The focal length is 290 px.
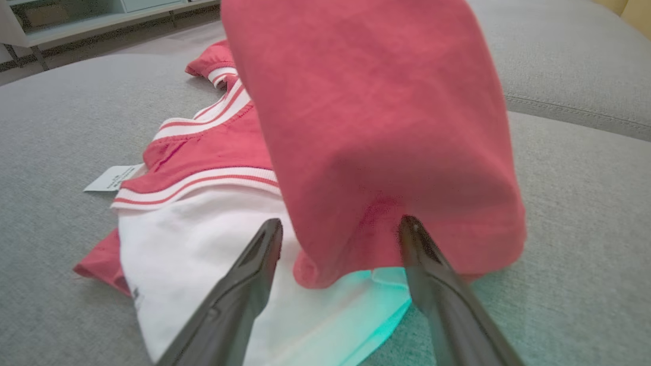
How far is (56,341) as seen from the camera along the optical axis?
11.9cm

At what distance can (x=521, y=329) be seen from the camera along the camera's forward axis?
110mm

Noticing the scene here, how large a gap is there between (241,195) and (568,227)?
0.577ft

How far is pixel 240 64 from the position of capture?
9.2cm

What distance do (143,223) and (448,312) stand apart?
13.4 cm

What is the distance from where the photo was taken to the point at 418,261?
3.24 inches

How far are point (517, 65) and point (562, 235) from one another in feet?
1.320

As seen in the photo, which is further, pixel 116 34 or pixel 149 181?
pixel 116 34

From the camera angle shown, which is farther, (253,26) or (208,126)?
(208,126)

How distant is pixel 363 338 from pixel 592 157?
9.00 inches

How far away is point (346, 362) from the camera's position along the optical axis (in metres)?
0.104

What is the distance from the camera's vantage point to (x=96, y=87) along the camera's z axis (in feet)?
1.105

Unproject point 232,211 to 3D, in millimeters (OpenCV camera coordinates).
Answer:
(-46, 14, 145)

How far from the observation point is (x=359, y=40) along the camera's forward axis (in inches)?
3.43

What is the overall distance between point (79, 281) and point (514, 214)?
0.193 meters

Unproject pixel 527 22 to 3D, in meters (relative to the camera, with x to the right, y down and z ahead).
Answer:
(0.420, -0.334, 0.604)

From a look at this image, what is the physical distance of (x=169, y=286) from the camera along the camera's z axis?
0.115 meters

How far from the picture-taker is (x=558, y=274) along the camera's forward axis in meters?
0.129

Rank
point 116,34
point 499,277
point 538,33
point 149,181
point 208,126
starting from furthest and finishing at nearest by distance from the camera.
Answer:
point 116,34, point 538,33, point 208,126, point 149,181, point 499,277

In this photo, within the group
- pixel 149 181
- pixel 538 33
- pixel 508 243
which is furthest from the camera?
pixel 538 33

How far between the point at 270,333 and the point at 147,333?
4.4 centimetres

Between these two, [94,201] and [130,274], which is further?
[94,201]

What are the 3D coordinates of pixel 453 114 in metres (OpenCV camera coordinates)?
(0.038, -0.020, 0.087)
